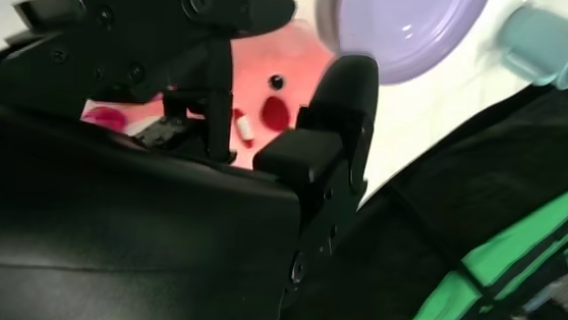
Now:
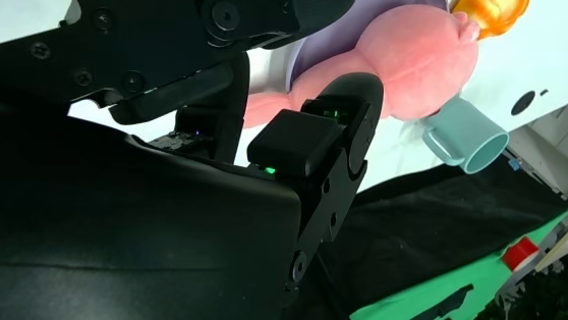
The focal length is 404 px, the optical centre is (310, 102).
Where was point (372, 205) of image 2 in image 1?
[457, 145]
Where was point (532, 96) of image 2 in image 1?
out of view
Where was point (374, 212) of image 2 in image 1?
[463, 151]
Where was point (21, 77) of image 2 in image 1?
on the gripper
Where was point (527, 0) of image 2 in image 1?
out of view
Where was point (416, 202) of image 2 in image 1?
[506, 130]
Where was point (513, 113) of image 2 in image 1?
out of view
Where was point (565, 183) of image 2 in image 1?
out of view
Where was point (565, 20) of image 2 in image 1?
out of view
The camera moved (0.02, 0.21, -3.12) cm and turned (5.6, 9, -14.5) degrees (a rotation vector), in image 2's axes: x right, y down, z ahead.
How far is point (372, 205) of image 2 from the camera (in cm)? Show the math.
Same point in image 1: (457, 145)
Lens distortion: small
With the camera's turn undone = (457, 145) rotated by (-5.6, -9, 14.5) degrees = (371, 210)
Shift in y = 210 - 205 = 5 px, too small to triangulate
Depth ≈ 97.2 cm
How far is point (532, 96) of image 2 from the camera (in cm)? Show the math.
Same point in image 1: out of view, so can't triangulate
Depth ≈ 74.9 cm
